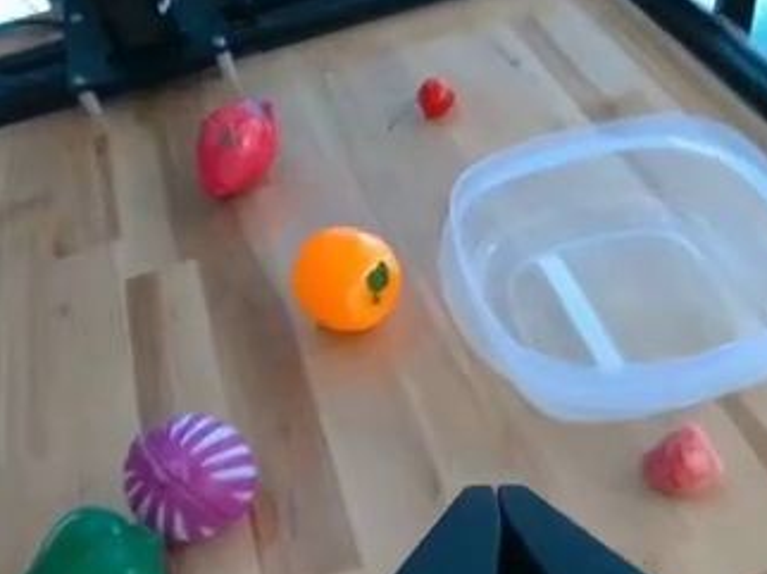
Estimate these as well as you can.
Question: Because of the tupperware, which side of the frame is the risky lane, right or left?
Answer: right

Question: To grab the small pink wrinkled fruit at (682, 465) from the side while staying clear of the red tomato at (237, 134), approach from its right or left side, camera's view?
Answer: right

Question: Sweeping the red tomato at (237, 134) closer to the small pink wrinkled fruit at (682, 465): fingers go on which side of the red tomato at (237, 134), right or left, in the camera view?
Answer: left

